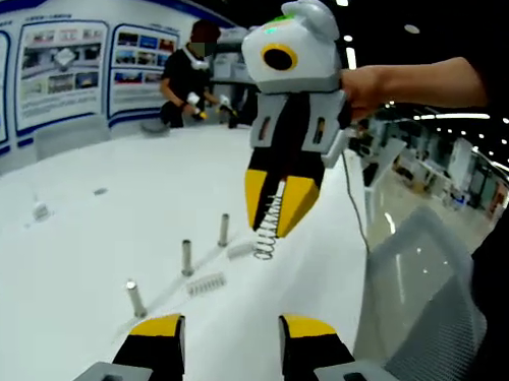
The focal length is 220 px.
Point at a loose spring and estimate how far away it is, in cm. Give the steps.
Position in the image: (206, 284)
Edges: (187, 291), (224, 277)
Size in pixels = √((224 − 187)² + (291 − 277)²) = 40 px
True size ≈ 5.3 cm
Depth = focal length × true size ÷ size in pixels = 220 × 5.3 ÷ 40 = 29.1 cm
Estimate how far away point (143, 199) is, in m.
0.461
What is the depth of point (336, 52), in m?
0.118
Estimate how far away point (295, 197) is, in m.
0.146
